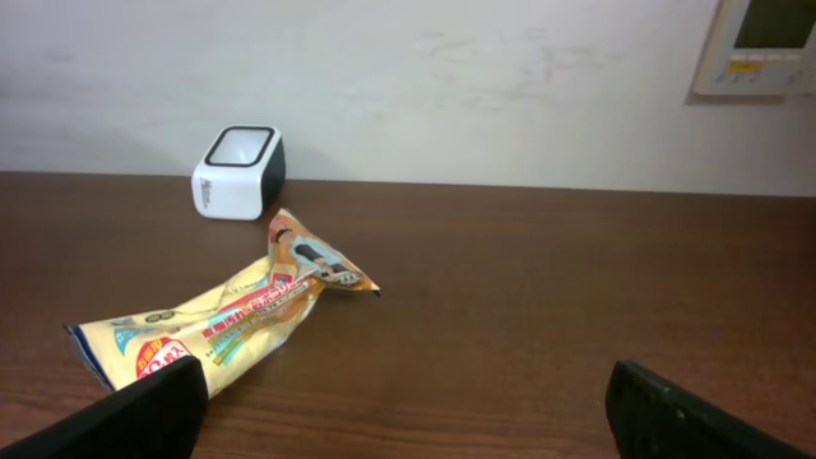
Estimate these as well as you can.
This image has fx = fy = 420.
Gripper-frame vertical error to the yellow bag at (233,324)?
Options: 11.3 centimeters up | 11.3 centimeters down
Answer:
11.3 centimeters down
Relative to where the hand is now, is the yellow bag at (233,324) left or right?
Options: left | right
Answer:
left
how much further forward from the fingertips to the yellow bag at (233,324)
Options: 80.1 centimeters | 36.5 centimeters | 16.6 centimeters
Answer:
16.6 centimeters
